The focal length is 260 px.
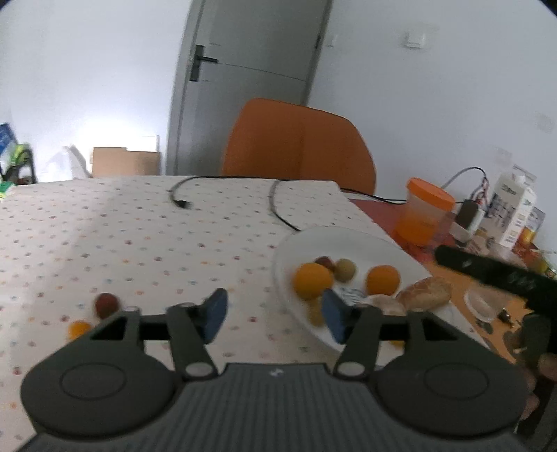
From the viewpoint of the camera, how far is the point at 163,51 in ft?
3.731

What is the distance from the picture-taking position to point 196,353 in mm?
66

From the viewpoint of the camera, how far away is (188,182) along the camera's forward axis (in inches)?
17.32

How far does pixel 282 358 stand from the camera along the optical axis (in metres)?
0.197

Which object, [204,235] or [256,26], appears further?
[256,26]

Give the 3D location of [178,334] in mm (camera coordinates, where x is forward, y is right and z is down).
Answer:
(76, -32, 33)

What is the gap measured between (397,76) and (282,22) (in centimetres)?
87.9

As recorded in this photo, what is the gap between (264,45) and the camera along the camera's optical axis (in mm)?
1314

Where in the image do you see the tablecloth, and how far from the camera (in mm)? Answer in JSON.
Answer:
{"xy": [139, 236], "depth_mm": 286}

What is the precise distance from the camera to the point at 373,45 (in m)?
1.007

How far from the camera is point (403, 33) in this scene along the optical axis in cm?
81.3

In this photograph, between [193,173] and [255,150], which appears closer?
[255,150]

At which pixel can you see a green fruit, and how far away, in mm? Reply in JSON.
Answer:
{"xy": [345, 268], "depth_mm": 286}

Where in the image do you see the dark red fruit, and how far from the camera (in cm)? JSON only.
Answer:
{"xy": [106, 303], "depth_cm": 18.0}

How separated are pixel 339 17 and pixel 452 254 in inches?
68.80

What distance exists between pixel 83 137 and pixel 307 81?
152.4cm

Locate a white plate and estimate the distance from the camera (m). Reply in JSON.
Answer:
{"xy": [348, 240], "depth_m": 0.331}

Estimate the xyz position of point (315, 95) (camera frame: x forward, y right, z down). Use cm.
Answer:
(153.6, 25.5, -90.9)

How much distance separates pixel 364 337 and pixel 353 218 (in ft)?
1.354

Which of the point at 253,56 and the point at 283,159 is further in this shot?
the point at 253,56

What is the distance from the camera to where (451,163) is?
75.9cm
